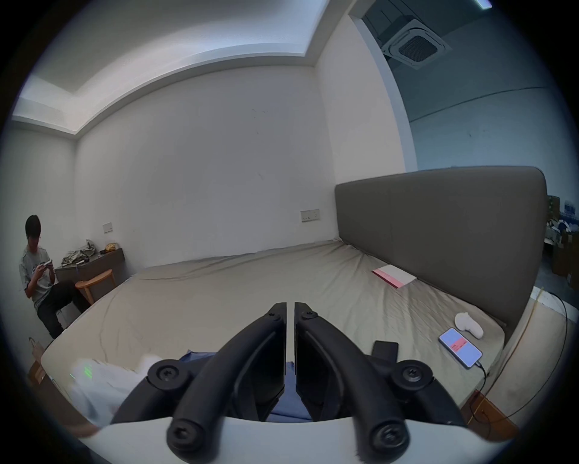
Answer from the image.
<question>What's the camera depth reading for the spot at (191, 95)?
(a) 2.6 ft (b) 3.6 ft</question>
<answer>b</answer>
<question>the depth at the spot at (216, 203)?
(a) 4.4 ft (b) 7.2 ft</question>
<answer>a</answer>
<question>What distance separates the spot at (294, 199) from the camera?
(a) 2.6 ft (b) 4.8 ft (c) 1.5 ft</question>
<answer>b</answer>
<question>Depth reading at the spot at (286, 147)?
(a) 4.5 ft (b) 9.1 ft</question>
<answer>a</answer>
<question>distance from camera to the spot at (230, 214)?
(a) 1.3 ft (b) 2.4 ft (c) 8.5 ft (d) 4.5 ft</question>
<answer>d</answer>
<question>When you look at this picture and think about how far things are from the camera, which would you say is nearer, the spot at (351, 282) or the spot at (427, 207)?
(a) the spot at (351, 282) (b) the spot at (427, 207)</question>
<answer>b</answer>
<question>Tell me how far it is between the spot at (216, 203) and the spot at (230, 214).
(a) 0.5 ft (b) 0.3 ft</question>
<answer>a</answer>
